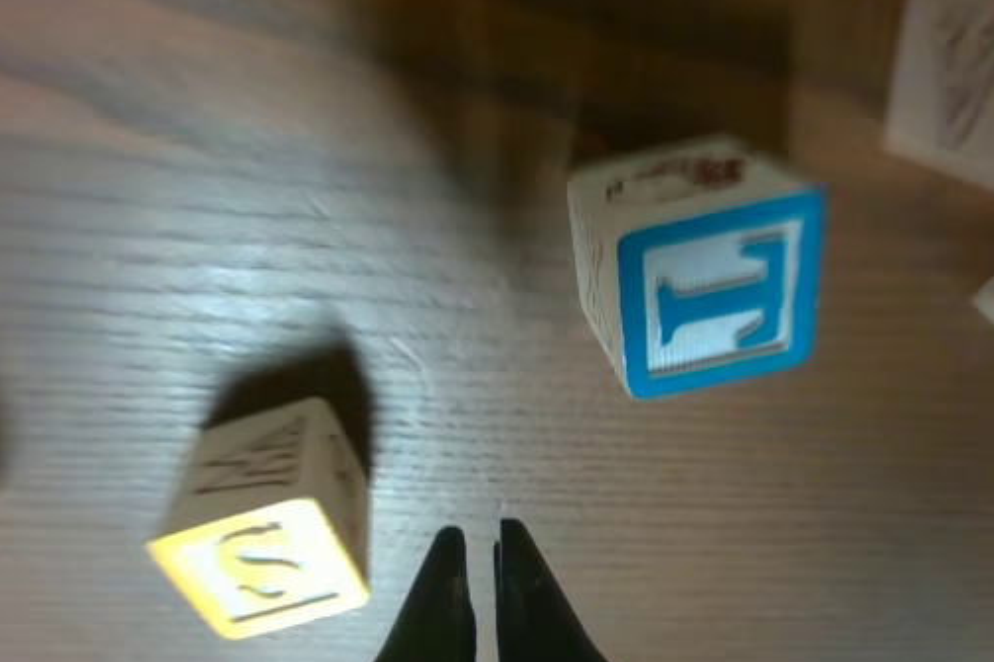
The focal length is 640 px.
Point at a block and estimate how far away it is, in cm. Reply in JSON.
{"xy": [694, 216], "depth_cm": 9.0}
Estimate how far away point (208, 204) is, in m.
0.113
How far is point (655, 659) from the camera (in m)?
0.193
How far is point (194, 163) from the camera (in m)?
0.109
